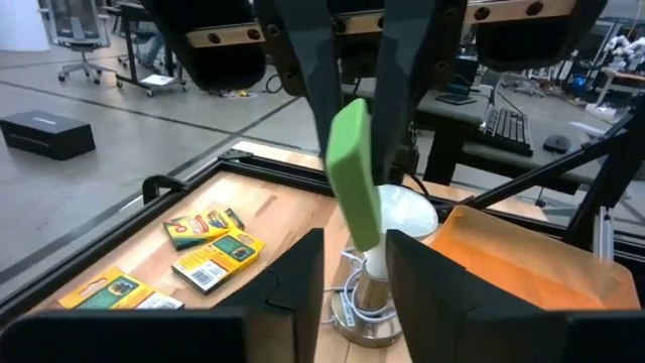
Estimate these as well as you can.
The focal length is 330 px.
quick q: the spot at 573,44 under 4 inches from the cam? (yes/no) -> No.
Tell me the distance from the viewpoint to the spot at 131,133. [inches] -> 112.3 inches.
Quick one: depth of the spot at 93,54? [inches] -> 174.1 inches.
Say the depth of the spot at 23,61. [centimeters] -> 412.2 centimeters.
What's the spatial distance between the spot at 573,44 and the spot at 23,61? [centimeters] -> 581.0 centimeters.
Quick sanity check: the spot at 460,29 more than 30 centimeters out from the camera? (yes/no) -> No.
